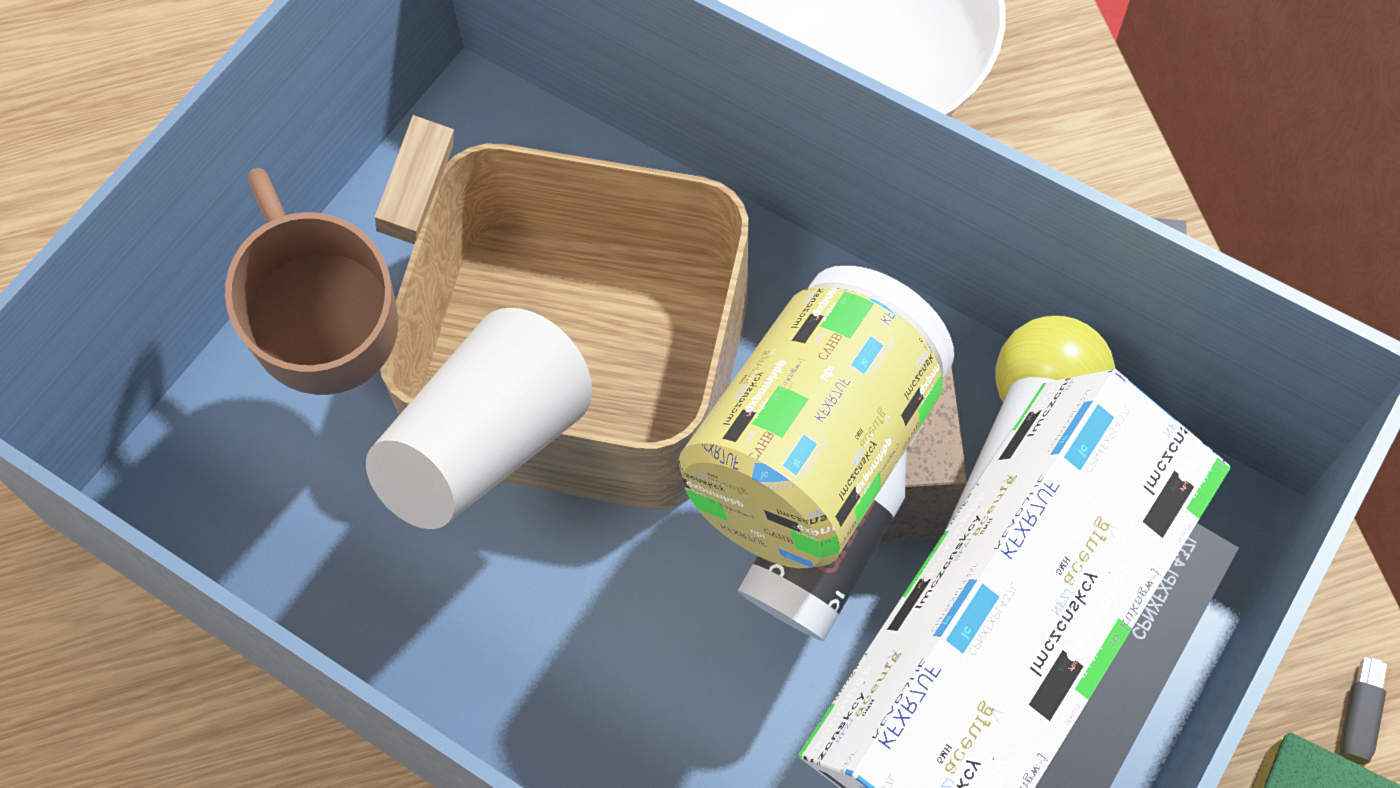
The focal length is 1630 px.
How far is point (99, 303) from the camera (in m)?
0.860
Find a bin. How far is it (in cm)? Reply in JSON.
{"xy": [600, 285], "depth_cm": 98.1}
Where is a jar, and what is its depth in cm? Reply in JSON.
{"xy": [818, 417], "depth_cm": 71.9}
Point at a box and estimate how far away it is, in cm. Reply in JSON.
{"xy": [1022, 596], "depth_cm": 68.2}
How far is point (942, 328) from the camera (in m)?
0.764
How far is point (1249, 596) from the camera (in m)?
0.891
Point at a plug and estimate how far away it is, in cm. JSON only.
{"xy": [1364, 713], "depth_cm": 85.1}
